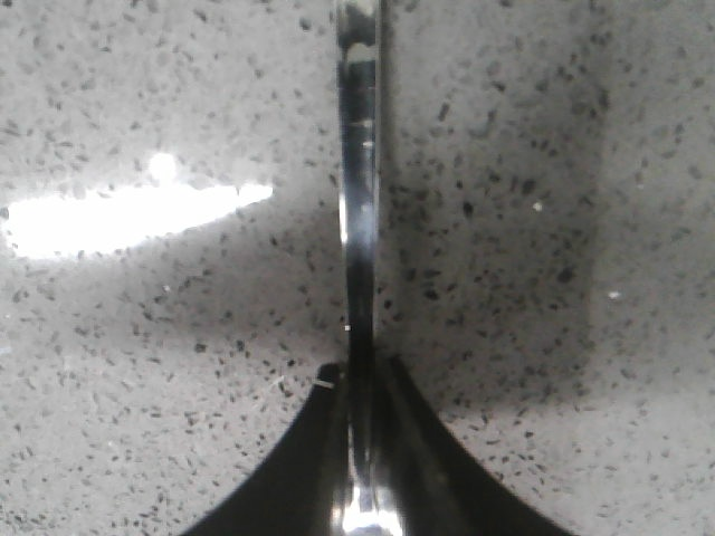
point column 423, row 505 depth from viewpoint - 0.069 m
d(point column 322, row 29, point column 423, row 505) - 0.082 m
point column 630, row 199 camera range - 0.116 m
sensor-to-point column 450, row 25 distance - 0.103 m
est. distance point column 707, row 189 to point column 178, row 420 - 0.128 m
